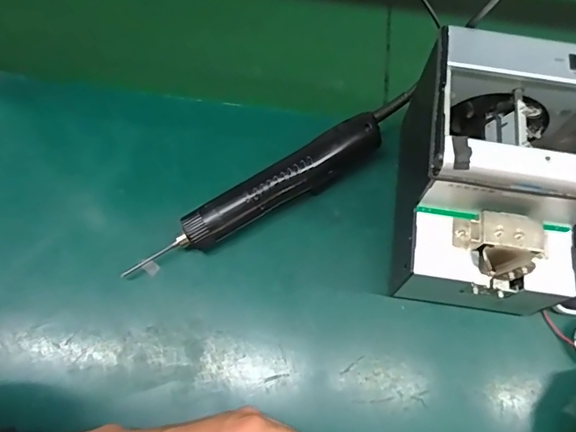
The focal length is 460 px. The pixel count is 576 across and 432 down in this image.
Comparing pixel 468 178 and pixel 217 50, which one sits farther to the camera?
pixel 217 50

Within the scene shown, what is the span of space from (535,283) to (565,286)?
0.022 m

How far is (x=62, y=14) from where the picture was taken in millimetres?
567

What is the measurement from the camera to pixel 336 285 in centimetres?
42.1

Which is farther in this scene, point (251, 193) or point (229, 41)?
point (229, 41)

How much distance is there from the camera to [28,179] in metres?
0.461

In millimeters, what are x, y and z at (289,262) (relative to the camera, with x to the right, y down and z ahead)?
(2, 43, 431)

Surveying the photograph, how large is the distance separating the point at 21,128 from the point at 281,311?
1.027 feet

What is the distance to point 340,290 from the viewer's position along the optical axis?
0.419 m

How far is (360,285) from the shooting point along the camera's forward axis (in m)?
0.418

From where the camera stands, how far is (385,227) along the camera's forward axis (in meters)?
0.435

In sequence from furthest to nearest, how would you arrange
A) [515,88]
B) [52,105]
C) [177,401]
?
[52,105]
[177,401]
[515,88]

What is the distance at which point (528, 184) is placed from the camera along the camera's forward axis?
0.304m

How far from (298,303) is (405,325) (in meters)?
0.098

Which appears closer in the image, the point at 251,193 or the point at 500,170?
the point at 500,170

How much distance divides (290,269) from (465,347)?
171mm

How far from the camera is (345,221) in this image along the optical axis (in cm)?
44.2

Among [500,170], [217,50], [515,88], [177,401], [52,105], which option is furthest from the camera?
[217,50]

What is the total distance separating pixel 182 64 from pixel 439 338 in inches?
15.62

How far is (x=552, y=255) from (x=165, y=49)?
1.498ft

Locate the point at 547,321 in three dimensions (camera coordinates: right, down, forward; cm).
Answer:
(23.3, 9.5, 40.4)

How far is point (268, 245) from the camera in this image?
436 millimetres

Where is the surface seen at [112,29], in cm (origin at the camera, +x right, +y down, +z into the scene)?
(-20.4, -21.7, 55.6)
